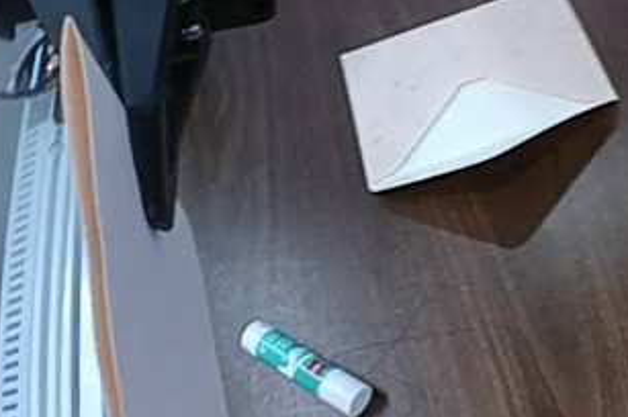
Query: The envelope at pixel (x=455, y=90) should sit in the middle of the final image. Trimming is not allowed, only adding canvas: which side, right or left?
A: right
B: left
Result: A
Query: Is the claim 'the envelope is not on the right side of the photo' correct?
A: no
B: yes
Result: A
